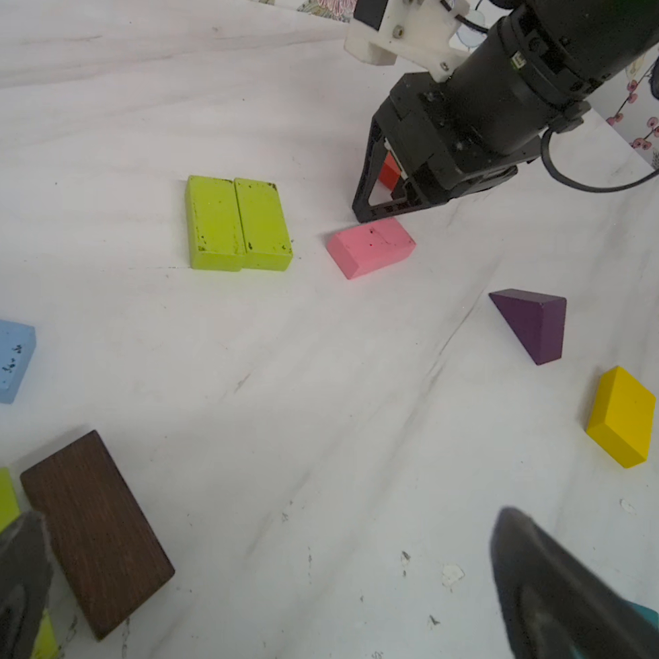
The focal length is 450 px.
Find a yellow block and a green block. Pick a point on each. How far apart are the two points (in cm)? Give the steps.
Yellow block: at (621, 420), depth ≈ 28.6 cm
Green block: at (267, 241), depth ≈ 27.6 cm
Difference in the image plane ≈ 24.8 cm
Depth difference = 28.6 - 27.6 = 1.0 cm
Total distance = sqrt(difference in the image plane^2 + depth difference^2) = sqrt(24.8^2 + 1.0^2) = 24.8 cm
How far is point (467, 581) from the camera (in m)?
0.211
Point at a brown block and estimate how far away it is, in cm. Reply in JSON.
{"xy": [105, 544], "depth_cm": 16.1}
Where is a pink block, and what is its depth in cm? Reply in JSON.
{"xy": [370, 247], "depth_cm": 30.6}
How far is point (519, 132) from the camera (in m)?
0.248
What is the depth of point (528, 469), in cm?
26.0
